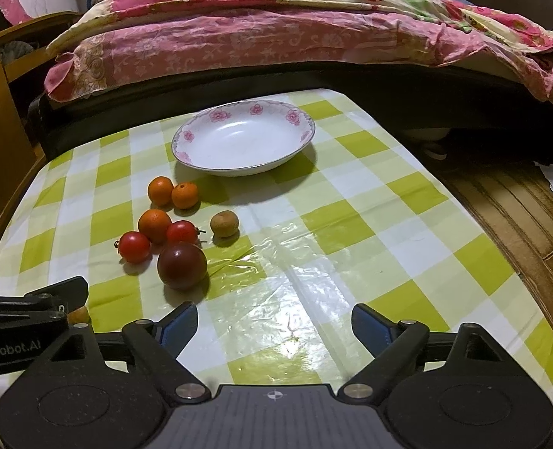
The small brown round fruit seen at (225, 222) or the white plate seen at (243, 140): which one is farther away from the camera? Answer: The white plate
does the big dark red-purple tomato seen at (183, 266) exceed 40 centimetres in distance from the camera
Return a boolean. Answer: False
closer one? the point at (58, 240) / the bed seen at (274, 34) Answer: The point at (58, 240)
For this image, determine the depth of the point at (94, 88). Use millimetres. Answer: About 379 millimetres
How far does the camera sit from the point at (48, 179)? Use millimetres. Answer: About 357 millimetres
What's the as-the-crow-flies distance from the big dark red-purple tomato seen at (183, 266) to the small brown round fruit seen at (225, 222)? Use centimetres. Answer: About 6.3 centimetres
